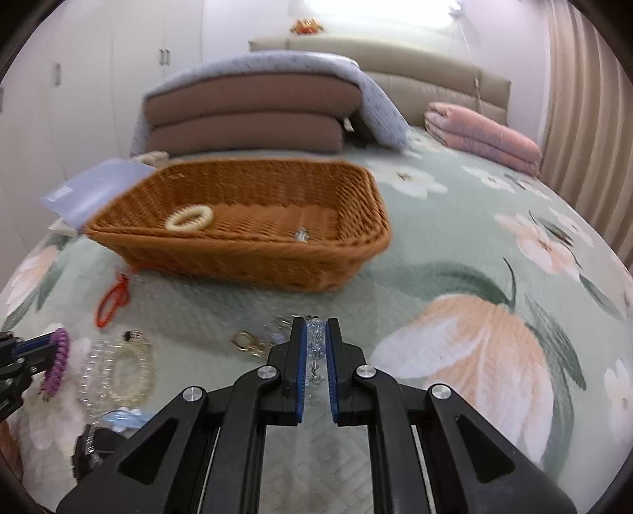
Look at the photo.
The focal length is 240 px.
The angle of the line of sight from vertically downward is 52°.
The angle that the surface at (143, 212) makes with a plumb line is 21°.
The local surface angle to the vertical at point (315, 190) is 22°.
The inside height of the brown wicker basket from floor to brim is 0.05 metres.
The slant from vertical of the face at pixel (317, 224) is 88°.
